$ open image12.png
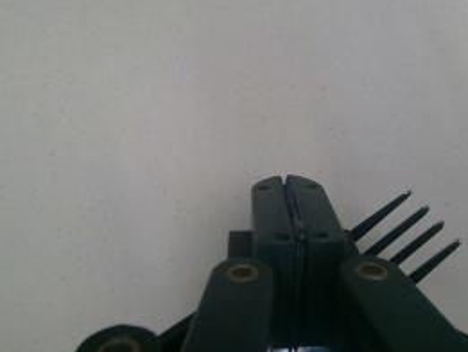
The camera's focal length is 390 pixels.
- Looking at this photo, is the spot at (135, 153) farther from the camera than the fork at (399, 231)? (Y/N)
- Y
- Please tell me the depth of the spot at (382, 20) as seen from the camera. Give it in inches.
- That's 5.6 in.
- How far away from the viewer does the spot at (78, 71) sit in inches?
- Estimated at 5.4 in.
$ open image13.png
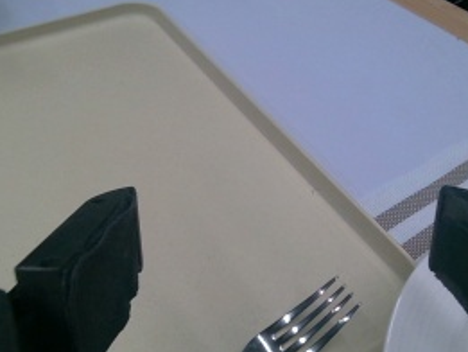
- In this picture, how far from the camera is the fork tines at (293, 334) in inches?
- 7.4 in or so.
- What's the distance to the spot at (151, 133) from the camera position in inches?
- Close to 11.2 in.
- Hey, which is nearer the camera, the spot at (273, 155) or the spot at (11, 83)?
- The spot at (273, 155) is closer.
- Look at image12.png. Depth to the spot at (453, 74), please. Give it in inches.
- I'd estimate 5.4 in.
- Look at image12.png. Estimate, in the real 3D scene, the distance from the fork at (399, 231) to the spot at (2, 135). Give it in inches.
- Best guess: 5.0 in.
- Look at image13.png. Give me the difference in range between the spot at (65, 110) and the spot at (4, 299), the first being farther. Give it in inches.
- Something like 9.5 in.
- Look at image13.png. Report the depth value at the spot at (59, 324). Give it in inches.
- The depth is 2.5 in.
